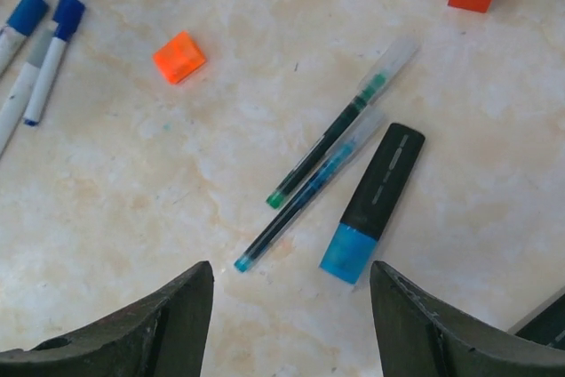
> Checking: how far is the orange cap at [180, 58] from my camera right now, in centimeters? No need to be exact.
27 centimeters.
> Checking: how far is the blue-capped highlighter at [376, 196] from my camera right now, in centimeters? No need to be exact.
24 centimeters.
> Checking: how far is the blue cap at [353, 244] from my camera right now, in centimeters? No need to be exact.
24 centimeters.
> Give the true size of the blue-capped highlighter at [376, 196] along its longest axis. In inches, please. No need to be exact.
4 inches.
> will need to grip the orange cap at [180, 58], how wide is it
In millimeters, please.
31 millimeters.
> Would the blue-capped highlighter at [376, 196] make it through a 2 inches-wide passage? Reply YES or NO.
YES.
